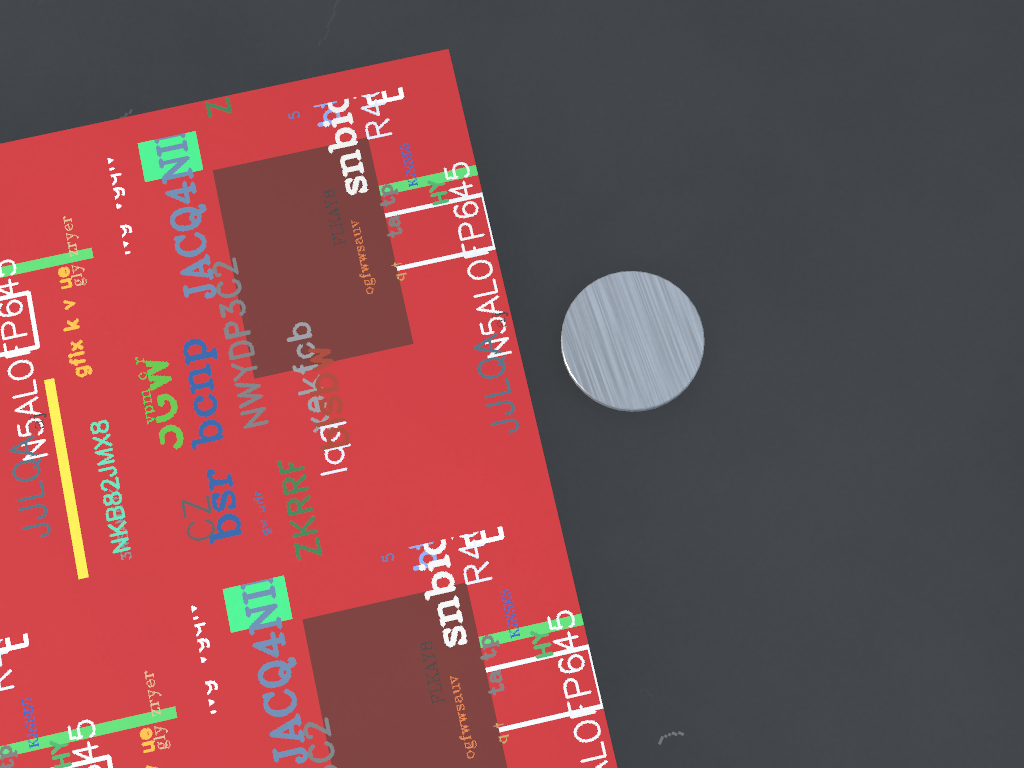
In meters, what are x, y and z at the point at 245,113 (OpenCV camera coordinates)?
(-0.047, -0.047, 0.309)

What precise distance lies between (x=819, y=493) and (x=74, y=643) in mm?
130

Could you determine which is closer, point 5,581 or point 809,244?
point 5,581

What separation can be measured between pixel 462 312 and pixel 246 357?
37 mm

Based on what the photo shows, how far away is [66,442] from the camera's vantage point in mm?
296

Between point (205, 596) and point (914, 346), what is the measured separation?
133mm

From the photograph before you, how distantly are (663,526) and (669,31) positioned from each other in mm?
94

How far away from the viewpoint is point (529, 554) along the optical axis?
0.292 m

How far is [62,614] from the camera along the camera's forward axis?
29.0 cm

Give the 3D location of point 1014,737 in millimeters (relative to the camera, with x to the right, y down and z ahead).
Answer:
(86, 61, 303)

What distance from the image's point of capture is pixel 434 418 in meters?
0.297

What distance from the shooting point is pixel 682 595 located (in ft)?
1.012

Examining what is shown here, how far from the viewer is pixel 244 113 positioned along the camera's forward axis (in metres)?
0.309

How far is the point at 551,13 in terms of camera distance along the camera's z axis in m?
0.333

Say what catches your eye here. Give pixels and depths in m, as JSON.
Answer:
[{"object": "coin", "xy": [632, 341], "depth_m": 0.316}]

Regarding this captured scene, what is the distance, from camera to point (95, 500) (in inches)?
11.57
